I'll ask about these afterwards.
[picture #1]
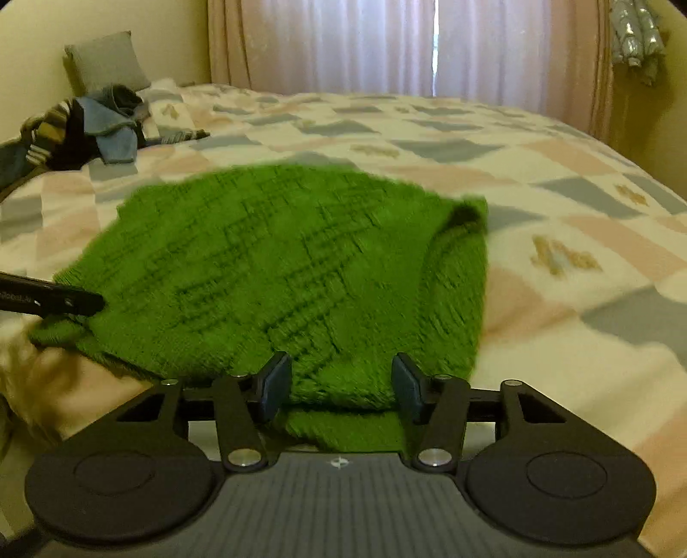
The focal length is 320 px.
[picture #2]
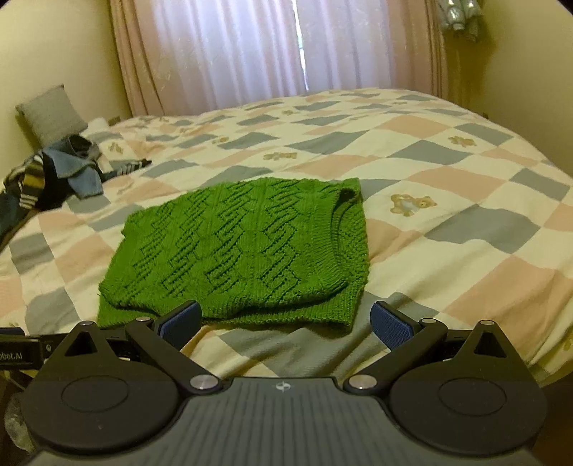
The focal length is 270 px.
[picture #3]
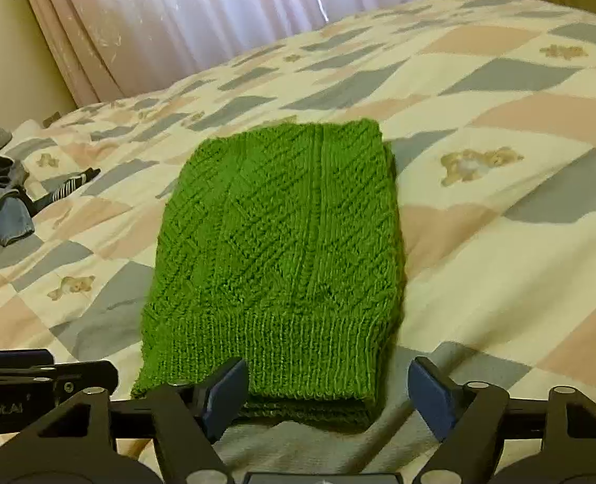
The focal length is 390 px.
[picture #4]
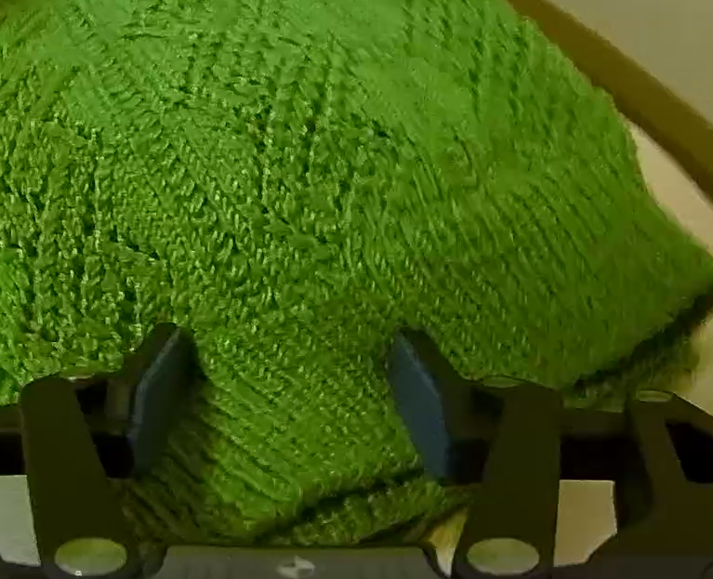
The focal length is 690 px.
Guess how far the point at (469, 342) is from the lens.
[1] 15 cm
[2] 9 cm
[1]
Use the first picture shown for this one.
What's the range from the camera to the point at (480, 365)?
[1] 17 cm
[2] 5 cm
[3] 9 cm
[1]
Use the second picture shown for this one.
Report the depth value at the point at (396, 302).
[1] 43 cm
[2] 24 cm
[2]
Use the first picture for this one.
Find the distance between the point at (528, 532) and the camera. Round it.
3 cm
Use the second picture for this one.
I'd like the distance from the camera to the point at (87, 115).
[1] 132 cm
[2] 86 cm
[1]
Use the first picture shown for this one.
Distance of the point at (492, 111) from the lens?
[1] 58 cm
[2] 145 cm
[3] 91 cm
[3]
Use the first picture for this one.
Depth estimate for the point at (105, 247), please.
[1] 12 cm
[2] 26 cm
[2]
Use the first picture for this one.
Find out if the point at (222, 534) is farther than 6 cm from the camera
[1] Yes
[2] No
[2]
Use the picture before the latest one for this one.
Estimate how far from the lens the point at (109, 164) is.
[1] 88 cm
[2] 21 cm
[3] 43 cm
[1]
